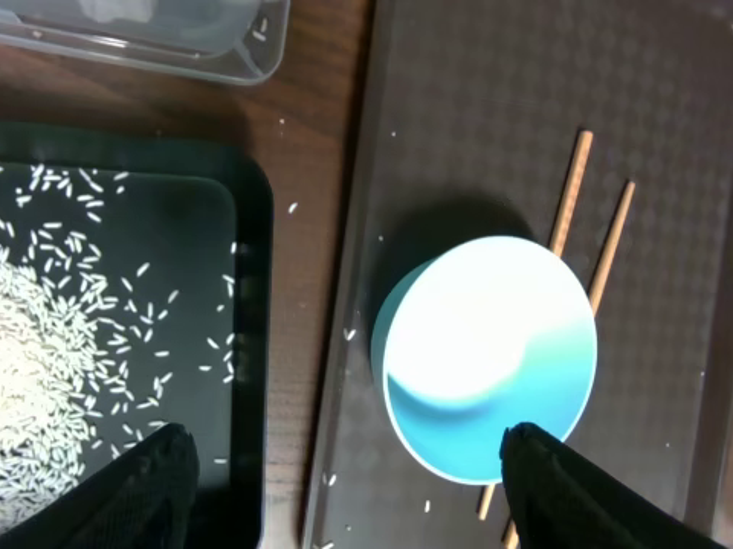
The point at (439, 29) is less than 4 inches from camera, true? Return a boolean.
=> false
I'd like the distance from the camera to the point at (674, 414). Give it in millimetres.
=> It's 353 millimetres away.
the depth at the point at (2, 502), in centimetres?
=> Its depth is about 20.4 centimetres.
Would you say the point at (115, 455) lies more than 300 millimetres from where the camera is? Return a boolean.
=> false
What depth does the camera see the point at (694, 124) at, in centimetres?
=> About 34.6 centimetres from the camera.
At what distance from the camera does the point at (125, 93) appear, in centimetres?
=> I'd say 21.6 centimetres.
